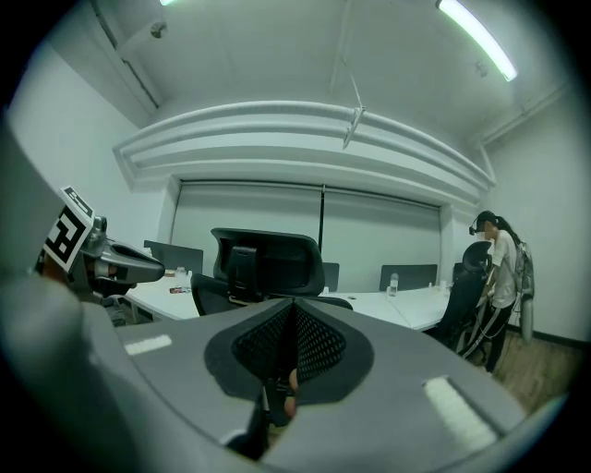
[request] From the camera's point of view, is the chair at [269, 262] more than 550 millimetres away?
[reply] no
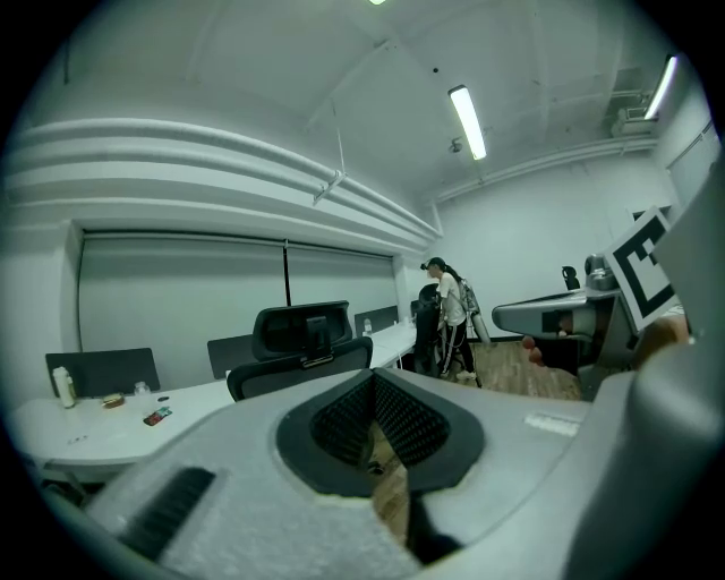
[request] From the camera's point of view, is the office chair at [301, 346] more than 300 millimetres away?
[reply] yes
